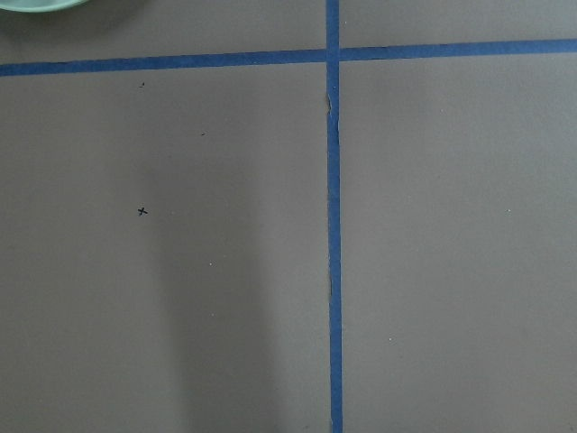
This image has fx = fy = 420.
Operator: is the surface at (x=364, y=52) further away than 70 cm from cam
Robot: No.
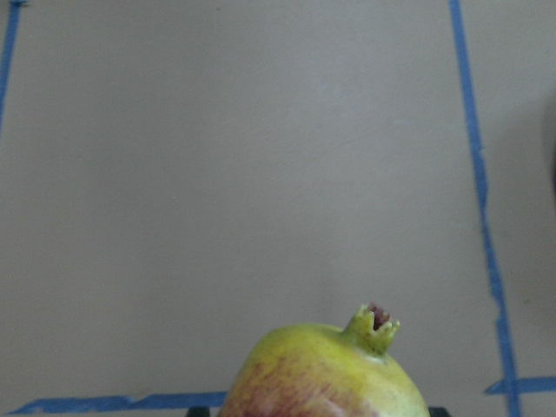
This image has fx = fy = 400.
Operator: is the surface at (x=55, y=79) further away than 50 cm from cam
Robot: No.
